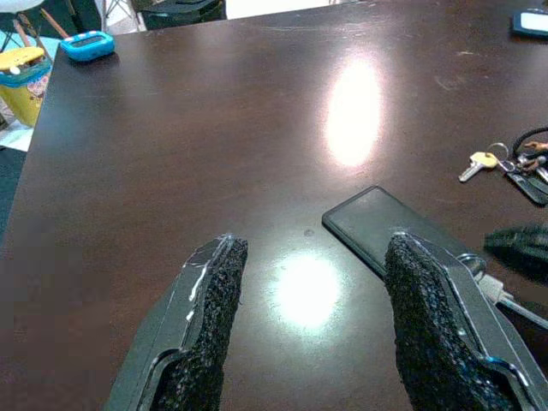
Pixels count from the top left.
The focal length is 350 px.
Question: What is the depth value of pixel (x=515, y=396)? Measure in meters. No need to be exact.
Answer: approx. 0.06 meters

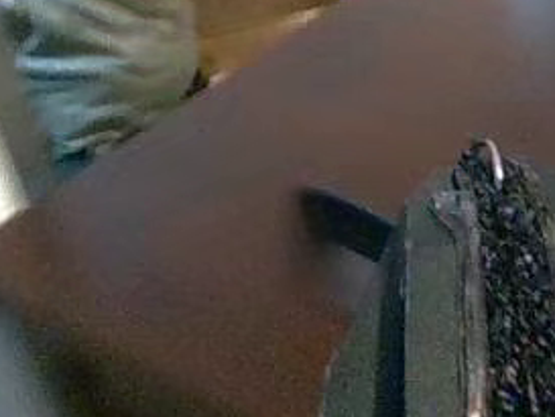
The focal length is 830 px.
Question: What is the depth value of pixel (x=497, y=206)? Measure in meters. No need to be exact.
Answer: approx. 0.09 meters

